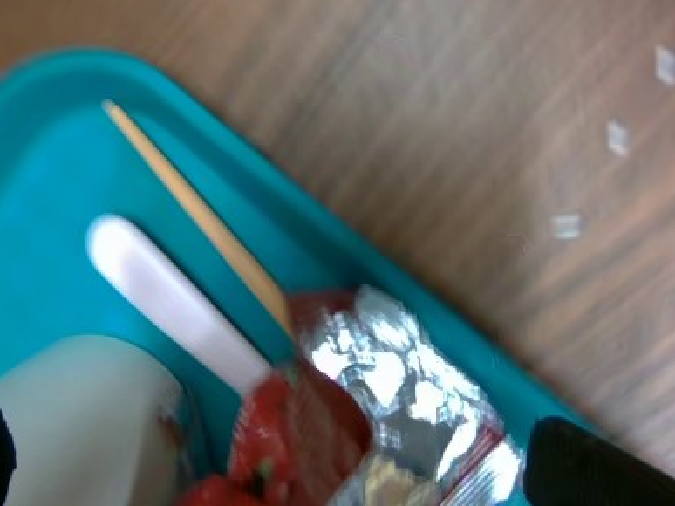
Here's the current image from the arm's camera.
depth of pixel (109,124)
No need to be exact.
7 in
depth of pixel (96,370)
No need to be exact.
6 in
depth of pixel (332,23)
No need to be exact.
6 in
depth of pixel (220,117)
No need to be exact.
7 in
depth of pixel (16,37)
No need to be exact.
7 in
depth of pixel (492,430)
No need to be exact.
6 in
